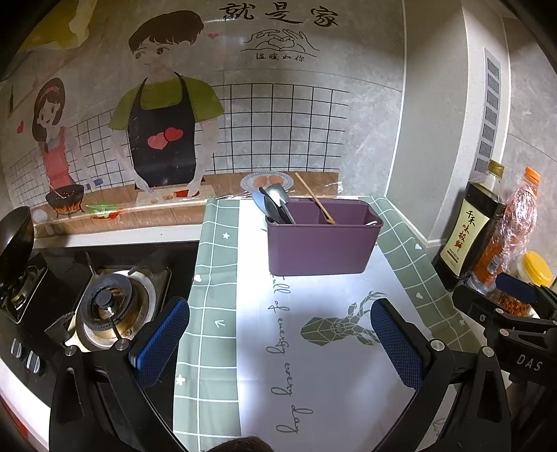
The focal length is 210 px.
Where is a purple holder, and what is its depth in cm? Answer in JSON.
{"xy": [310, 247], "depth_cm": 33.0}
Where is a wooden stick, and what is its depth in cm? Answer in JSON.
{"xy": [327, 217], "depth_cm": 37.8}
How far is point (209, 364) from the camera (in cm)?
22.8
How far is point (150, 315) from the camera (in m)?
0.269
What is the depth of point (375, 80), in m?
0.342
